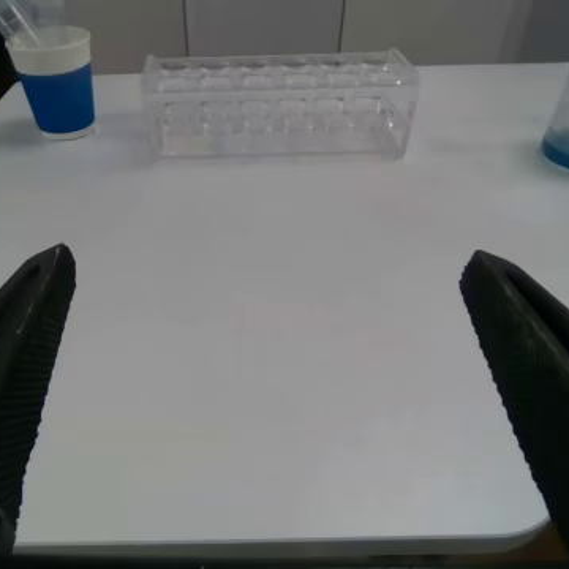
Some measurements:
[request] how wide the blue-banded paper cup at (56, 68) is?
a. 14.9 centimeters
b. 4.2 centimeters
c. 9.8 centimeters
d. 6.4 centimeters
[reply] d. 6.4 centimeters
[request] What's the z-distance of the blue-banded paper cup at (56, 68) from the camera?
a. 32.3 centimeters
b. 15.5 centimeters
c. 22.4 centimeters
d. 46.6 centimeters
[reply] d. 46.6 centimeters
[request] Sanity check: how long is the blue-banded paper cup at (56, 68) really?
a. 3.8 centimeters
b. 10.5 centimeters
c. 6.3 centimeters
d. 17.5 centimeters
[reply] b. 10.5 centimeters
